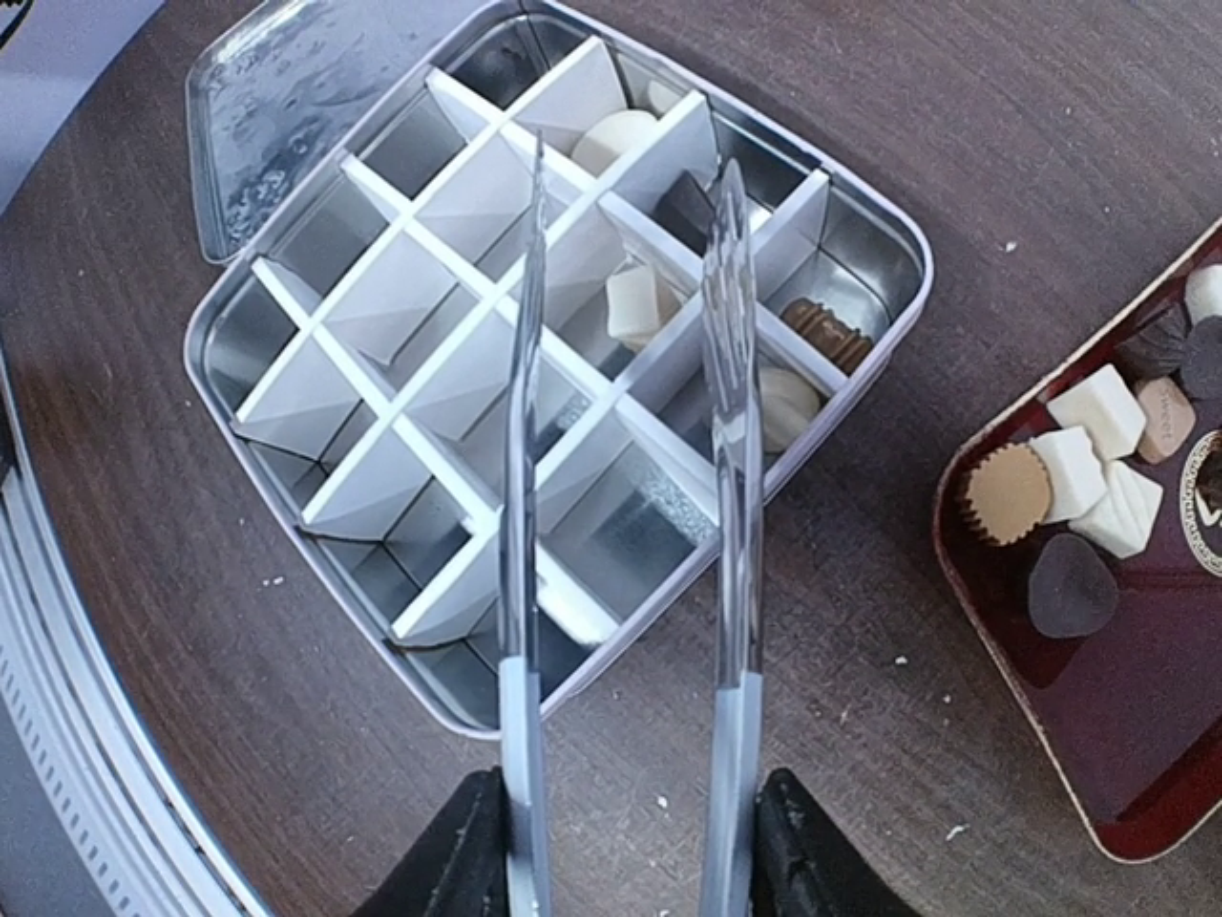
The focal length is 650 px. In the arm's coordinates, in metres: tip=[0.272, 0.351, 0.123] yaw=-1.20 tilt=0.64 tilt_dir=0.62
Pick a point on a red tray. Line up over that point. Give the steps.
Red tray: at (1121, 702)
Spot straight below the gripper: (693, 690)
Offset right in the picture ≈ 0.152 m
Offset up in the picture ≈ -0.020 m
Picture right, in the arm's axes = (cos(yaw), sin(yaw)) = (cos(-1.20), sin(-1.20)) = (0.362, -0.932)
Picture up, in the arm's axes = (-sin(yaw), cos(yaw)) = (0.932, 0.362)
Move = offset right · picture right + offset up · picture up = 0.152 · (0.362, -0.932) + (-0.020) · (0.932, 0.362) = (0.036, -0.149) m
New position = tip + move = (0.272, 0.351) + (0.036, -0.149) = (0.308, 0.202) m
Distance to move = √(0.036² + (-0.149)²) = 0.153 m
Already lined up (within 0.02 m)? 0.153 ≥ 0.02, so no
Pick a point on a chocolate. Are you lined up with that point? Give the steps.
Chocolate: at (1072, 587)
Spot straight below the gripper: (693, 690)
Offset right in the picture ≈ 0.119 m
Offset up in the picture ≈ 0.025 m
Picture right, in the arm's axes = (cos(yaw), sin(yaw)) = (cos(-1.20), sin(-1.20)) = (0.362, -0.932)
Picture up, in the arm's axes = (-sin(yaw), cos(yaw)) = (0.932, 0.362)
Move = offset right · picture right + offset up · picture up = 0.119 · (0.362, -0.932) + 0.025 · (0.932, 0.362) = (0.066, -0.102) m
New position = tip + move = (0.272, 0.351) + (0.066, -0.102) = (0.338, 0.249) m
Distance to move = √(0.066² + (-0.102)²) = 0.121 m
Lined up (within 0.02 m)? 0.121 ≥ 0.02, so no
